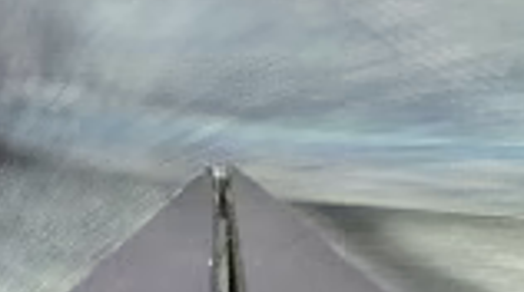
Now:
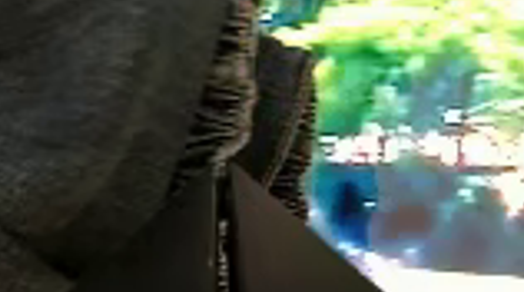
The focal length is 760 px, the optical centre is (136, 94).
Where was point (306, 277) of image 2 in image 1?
on the gripper
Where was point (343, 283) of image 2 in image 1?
on the gripper
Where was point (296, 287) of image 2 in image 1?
on the gripper
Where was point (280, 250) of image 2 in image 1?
on the gripper
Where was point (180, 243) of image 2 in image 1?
on the gripper
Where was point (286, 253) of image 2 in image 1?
on the gripper
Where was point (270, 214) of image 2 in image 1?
on the gripper
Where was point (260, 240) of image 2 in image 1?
on the gripper
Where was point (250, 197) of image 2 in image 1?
on the gripper
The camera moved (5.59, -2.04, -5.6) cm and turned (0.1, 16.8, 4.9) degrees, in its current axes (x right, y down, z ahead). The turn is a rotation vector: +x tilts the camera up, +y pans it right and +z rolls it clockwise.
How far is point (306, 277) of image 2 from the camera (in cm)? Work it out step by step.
Same point in image 1: it moves with the camera, so can't triangulate
Estimated depth ~ 11.3 cm
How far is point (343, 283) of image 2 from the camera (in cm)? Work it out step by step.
Same point in image 1: it moves with the camera, so can't triangulate
Estimated depth ~ 11.1 cm
